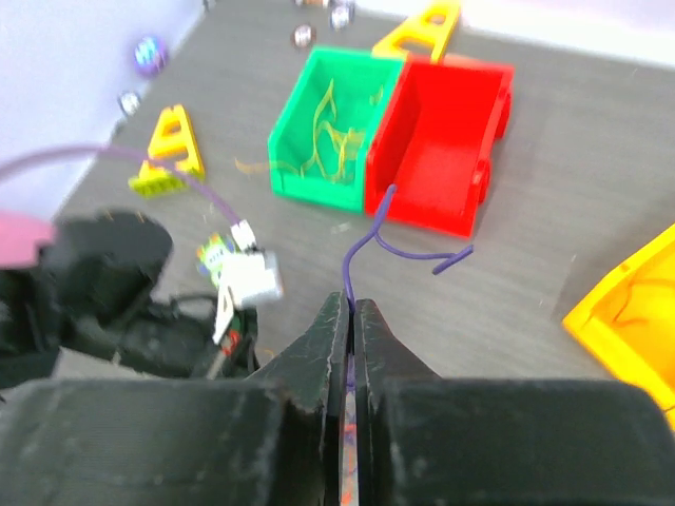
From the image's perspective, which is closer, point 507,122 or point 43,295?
point 43,295

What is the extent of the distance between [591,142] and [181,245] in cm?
51.0

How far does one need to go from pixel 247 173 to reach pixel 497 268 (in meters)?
0.346

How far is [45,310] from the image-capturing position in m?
0.320

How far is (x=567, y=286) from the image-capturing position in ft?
1.455

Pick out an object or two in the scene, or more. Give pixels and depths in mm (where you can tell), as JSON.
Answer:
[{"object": "yellow bin", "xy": [650, 279], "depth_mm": 421}, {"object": "strand", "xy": [380, 216]}]

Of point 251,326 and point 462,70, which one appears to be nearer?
point 251,326

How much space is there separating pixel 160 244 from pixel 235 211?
27.5 cm

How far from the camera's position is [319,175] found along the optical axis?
1.898 feet

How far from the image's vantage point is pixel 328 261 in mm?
532

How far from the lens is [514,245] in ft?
1.557

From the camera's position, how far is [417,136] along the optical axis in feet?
1.831

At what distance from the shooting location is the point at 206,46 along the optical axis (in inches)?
29.33

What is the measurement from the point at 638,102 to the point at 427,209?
0.906ft

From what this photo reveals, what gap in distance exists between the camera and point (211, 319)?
1.262 feet

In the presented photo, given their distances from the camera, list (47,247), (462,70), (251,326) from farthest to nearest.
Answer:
(462,70) > (251,326) > (47,247)

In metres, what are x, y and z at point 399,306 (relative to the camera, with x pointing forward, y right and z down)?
(0.487, 0.067, 0.057)

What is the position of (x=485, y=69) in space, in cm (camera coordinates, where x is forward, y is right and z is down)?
(47.6, 15.8, -19.6)
